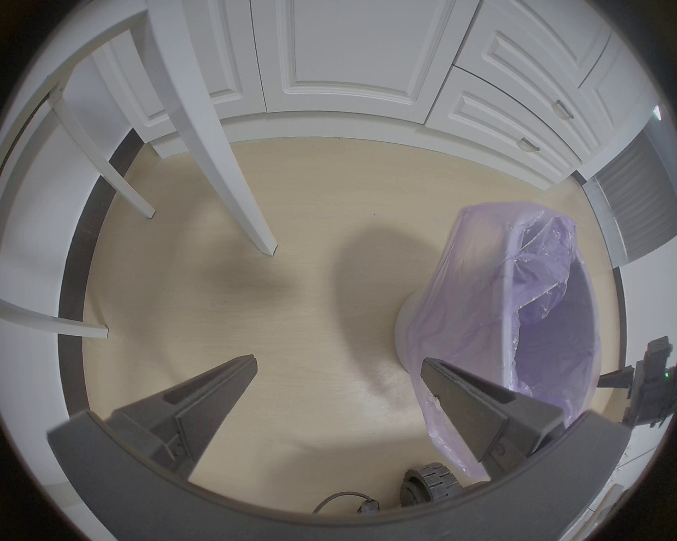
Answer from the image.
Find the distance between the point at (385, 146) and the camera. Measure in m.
0.455 m
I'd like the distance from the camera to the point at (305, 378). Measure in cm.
27.8 cm
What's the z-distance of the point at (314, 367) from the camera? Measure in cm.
28.4 cm
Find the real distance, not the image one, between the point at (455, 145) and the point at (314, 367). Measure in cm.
70.5 cm
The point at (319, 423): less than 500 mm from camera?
yes
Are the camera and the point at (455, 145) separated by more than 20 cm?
yes
